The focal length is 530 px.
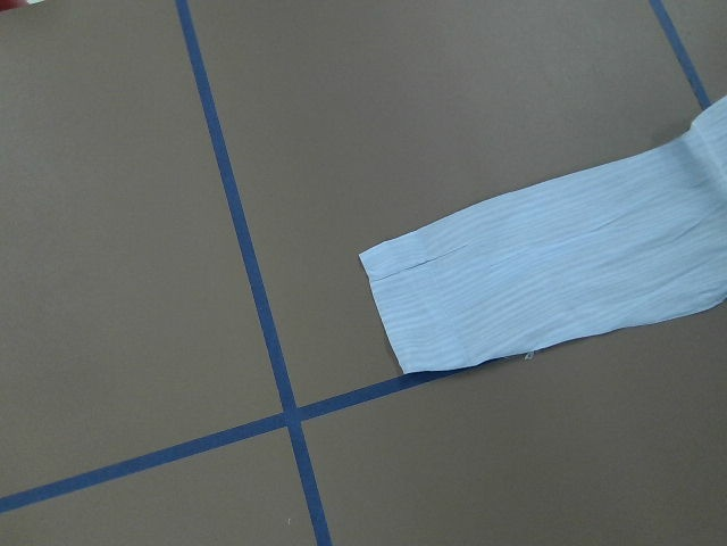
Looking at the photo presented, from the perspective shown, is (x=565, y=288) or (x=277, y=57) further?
(x=277, y=57)

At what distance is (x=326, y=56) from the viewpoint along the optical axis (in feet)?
1.478

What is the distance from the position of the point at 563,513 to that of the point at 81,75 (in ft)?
1.688

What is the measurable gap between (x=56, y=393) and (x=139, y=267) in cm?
10.9

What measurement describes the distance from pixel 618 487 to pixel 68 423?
0.401 meters

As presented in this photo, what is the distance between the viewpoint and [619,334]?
1.316 feet

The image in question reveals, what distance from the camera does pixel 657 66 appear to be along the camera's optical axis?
450 millimetres

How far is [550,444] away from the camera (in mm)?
384

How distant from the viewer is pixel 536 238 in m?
0.416

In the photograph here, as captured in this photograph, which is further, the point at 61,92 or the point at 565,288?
the point at 61,92

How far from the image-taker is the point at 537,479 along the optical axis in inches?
14.93

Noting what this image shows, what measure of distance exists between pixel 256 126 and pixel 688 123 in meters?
0.360

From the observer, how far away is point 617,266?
0.411 m

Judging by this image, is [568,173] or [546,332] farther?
[568,173]

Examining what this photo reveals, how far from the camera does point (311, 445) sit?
0.383 m

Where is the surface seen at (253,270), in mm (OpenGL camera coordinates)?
(-86, 5, -411)

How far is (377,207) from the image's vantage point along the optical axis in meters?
0.422

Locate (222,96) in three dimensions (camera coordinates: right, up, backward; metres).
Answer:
(-0.119, 0.151, -0.442)

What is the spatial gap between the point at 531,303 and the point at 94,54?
1.369ft

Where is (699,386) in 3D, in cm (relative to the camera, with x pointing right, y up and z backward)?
(25.0, -8.2, -39.4)

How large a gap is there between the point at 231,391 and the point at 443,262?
18.8 centimetres
